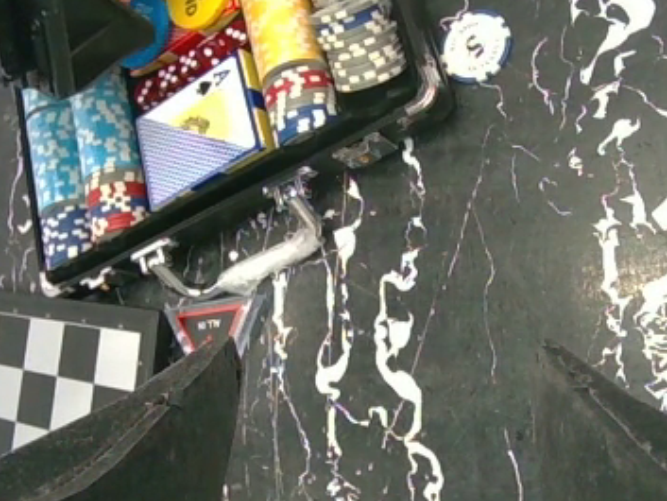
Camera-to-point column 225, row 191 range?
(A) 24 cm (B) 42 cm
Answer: B
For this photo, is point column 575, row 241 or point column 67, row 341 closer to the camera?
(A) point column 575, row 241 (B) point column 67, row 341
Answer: A
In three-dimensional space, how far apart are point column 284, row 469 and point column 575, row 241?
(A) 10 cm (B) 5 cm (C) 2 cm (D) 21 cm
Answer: D
